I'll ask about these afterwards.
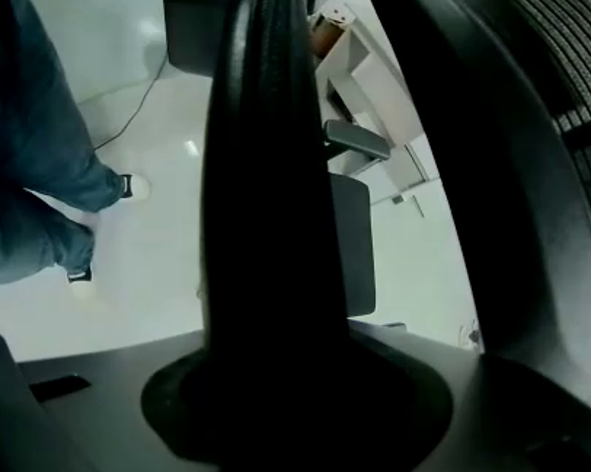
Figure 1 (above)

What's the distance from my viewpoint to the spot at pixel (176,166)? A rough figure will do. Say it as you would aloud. thirty-nine inches
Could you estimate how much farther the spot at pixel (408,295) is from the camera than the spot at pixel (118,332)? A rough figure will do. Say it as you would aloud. thirty inches
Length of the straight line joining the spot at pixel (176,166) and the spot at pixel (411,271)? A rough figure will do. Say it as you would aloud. sixty-six inches
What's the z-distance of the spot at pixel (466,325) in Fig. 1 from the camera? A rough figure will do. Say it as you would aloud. sixty-nine inches
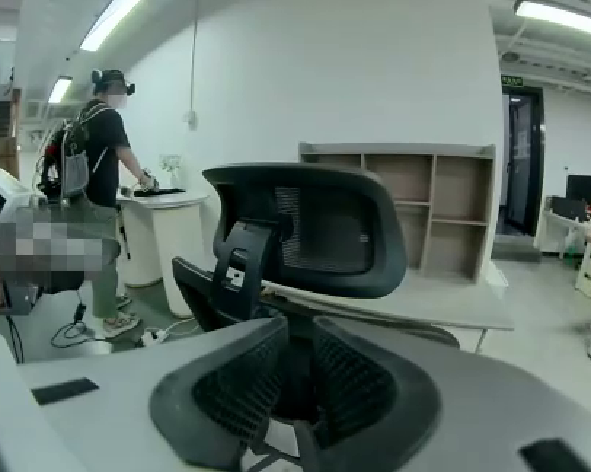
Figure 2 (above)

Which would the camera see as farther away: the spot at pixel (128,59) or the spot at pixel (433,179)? the spot at pixel (128,59)
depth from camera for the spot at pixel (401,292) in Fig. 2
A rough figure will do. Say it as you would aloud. thirty-four inches
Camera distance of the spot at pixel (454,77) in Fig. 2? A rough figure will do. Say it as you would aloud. twenty-nine inches
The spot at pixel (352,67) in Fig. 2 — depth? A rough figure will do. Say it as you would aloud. thirty-six inches
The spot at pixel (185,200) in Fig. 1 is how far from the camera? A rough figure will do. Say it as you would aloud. thirty-eight inches
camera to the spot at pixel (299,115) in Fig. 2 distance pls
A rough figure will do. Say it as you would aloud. forty-four inches
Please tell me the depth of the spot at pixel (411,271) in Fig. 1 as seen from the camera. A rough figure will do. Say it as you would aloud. sixty inches
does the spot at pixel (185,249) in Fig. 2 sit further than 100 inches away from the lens nope
